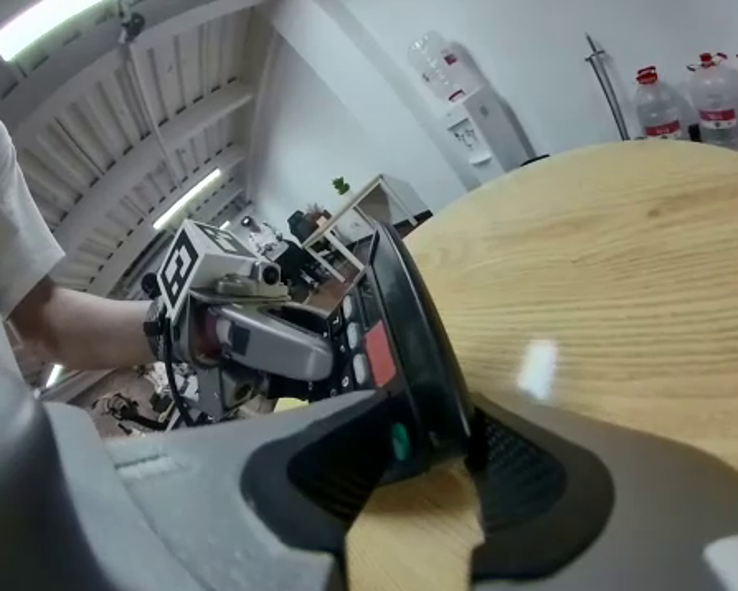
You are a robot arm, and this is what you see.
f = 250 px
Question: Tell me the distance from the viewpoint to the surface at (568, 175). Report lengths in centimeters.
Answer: Roughly 22.6cm.

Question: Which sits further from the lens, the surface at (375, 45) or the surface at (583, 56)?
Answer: The surface at (375, 45).

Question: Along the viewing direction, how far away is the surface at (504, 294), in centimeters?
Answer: Roughly 19.8cm.

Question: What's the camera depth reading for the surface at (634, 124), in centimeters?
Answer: Roughly 67.4cm.

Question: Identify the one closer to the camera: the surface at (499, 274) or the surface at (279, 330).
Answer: The surface at (279, 330).

